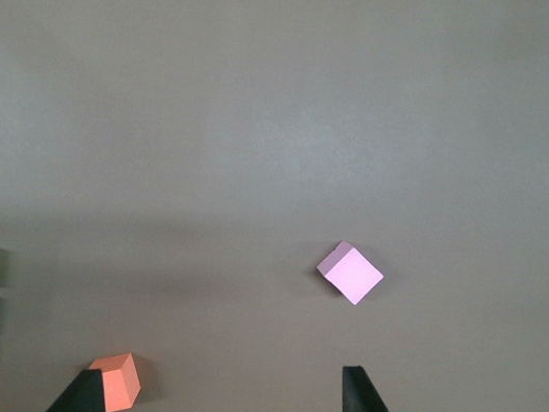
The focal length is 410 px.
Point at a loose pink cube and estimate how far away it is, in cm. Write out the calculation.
Position in the image: (351, 274)
Opposite edges: (330, 252), (368, 291)
Size in pixels = √((368 - 330)² + (291 - 252)²) = 54 px
Actual size ≈ 7.9 cm
Depth = focal length · actual size / size in pixels = 410 · 7.9 / 54 = 60.0 cm
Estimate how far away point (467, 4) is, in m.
0.589
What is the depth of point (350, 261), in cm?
56.8
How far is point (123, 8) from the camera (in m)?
0.583
